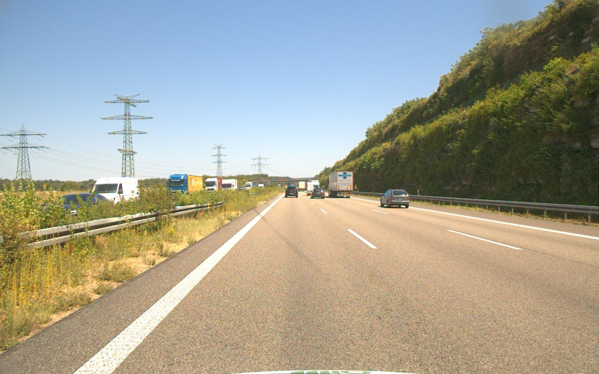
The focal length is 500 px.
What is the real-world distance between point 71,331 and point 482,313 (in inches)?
187

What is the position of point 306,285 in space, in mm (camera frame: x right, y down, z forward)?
(40, 1530, 7996)

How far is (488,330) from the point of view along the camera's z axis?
547cm

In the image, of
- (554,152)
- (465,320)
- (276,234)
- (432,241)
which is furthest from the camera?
(554,152)

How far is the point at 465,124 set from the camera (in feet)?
166

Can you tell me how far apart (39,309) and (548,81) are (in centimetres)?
3543

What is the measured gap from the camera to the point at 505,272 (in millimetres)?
9236

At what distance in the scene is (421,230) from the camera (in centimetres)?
1813

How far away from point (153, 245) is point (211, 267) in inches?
125

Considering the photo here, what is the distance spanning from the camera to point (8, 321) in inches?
221

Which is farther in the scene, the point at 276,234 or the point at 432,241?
the point at 276,234

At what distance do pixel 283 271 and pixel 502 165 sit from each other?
34054 millimetres

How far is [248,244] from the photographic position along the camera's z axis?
13.5 metres

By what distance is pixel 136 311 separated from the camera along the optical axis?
623 cm

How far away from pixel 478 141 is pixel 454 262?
3772cm

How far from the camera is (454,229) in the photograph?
18.7m

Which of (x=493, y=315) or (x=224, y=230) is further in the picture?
(x=224, y=230)

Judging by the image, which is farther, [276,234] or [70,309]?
[276,234]

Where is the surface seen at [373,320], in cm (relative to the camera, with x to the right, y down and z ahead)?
(80, 151, 584)

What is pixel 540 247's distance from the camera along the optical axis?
13150 millimetres

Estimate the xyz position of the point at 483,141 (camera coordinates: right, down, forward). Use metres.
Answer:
(15.31, -3.49, 43.09)

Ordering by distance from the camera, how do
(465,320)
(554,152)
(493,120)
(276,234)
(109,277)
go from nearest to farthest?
(465,320) < (109,277) < (276,234) < (554,152) < (493,120)

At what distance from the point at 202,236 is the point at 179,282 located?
7.97m
